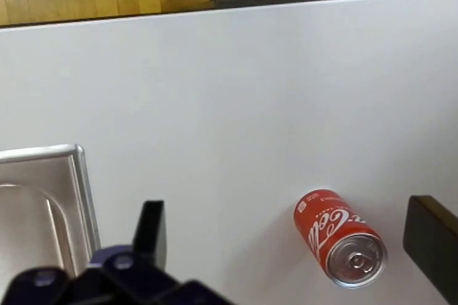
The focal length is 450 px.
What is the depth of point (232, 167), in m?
0.458
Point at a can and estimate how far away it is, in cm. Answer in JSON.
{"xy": [333, 225], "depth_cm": 39.9}
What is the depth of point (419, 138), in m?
0.468
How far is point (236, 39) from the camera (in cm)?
41.8
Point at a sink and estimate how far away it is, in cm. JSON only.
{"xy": [7, 242], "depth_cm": 46.6}
